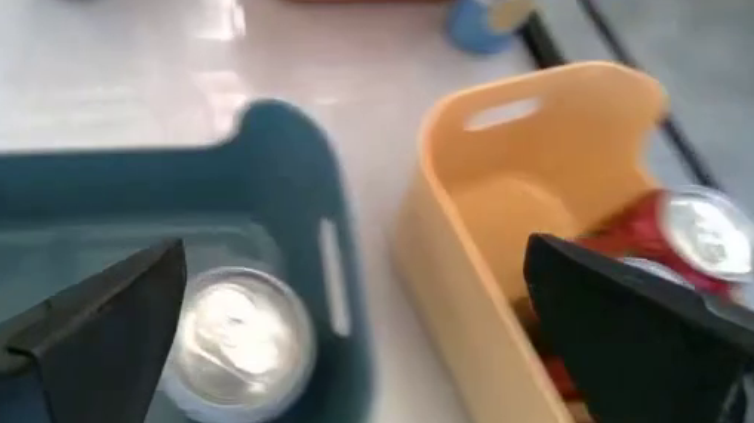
(1) To pass between the red can at column 682, row 228 and the silver soda can at column 242, row 361 without going around either, which side of the red can at column 682, row 228 should the fingers skim past, left or right?
A. left
B. right
Solution: A.
(2) If a scanner read the photo column by column starting from the right, which would it reach first: the silver soda can at column 242, row 361 or the red can at column 682, row 228?
A. the red can
B. the silver soda can
Solution: A.
(3) If only the right half of the picture were blacked out, would the orange bin at column 534, row 138 be mostly blacked out too?
A. yes
B. no
Solution: A.
